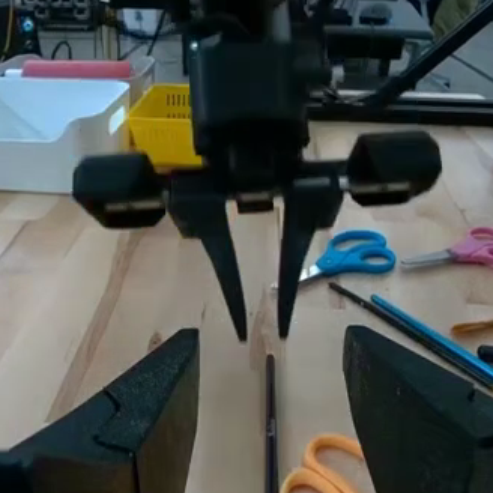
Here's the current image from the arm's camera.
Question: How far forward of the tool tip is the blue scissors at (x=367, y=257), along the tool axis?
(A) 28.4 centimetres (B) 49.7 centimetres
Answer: A

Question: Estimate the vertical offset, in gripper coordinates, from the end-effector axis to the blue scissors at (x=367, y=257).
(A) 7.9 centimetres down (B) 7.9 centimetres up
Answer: A

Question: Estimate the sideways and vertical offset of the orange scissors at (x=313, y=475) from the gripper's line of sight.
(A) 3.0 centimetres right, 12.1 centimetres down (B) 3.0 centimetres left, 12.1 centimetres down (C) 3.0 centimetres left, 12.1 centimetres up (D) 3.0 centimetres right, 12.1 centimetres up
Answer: A

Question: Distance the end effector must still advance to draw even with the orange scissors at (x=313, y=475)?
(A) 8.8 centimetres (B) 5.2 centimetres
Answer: A

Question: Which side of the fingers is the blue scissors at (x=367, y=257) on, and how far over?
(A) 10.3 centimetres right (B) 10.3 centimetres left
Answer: A

